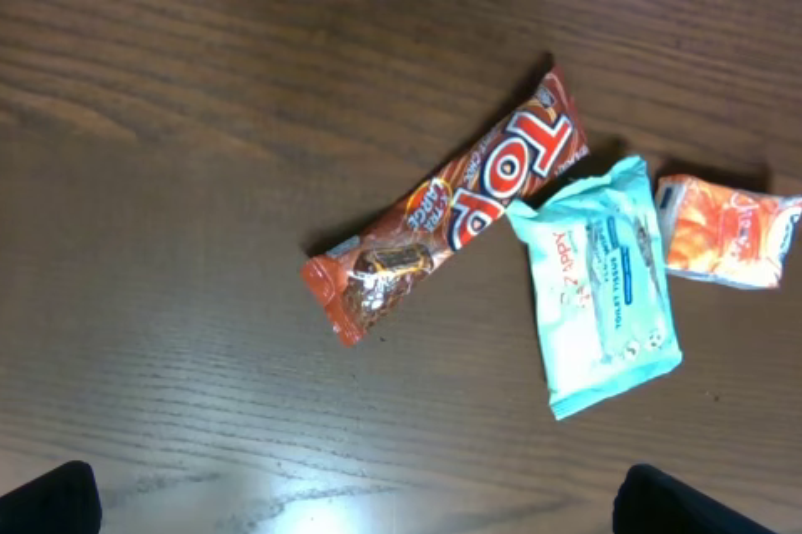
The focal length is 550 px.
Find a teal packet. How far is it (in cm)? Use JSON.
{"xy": [590, 235], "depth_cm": 27.9}
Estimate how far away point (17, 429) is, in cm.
29.9
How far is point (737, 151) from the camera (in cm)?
31.8
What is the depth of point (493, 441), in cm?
32.8
